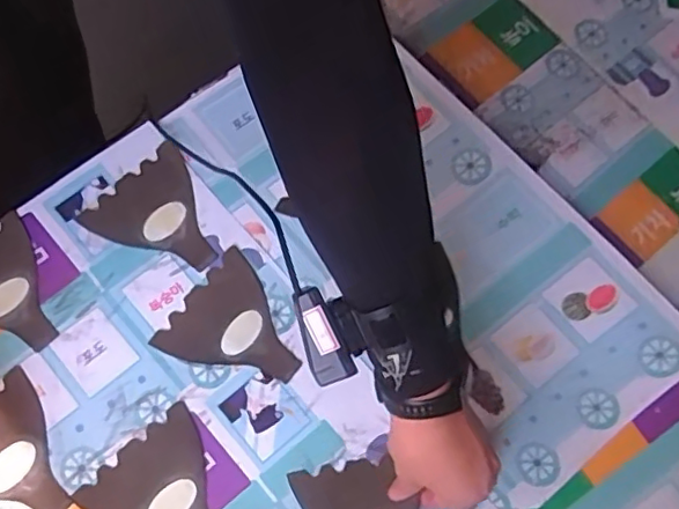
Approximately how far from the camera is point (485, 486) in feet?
1.655

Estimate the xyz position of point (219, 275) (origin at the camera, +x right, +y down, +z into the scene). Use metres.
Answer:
(-0.120, 0.022, 0.632)

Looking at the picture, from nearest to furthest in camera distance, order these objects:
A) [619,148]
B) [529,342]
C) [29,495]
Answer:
1. [29,495]
2. [529,342]
3. [619,148]

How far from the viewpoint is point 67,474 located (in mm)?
529

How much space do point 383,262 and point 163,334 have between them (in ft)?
0.846

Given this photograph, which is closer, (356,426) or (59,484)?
(59,484)

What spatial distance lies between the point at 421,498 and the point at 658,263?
1.242ft

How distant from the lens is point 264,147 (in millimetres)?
698

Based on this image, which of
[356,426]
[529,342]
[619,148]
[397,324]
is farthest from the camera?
[619,148]

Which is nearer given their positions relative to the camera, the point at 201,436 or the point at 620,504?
the point at 201,436

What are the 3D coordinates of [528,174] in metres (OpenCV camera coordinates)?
(0.186, -0.078, 0.726)

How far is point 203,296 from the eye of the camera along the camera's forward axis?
0.620 metres

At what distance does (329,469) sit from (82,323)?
267mm

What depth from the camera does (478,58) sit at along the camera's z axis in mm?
819

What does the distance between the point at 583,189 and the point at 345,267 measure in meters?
0.433

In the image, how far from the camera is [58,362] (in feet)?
1.844

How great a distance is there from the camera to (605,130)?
2.664 ft

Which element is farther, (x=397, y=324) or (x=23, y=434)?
(x=23, y=434)

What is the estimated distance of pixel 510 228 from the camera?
0.708 meters

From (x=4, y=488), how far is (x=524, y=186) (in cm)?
58.3

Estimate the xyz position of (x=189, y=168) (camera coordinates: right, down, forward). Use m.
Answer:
(-0.157, -0.087, 0.665)

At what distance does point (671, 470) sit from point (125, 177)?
23.36 inches

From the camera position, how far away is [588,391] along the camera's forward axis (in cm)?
66.4
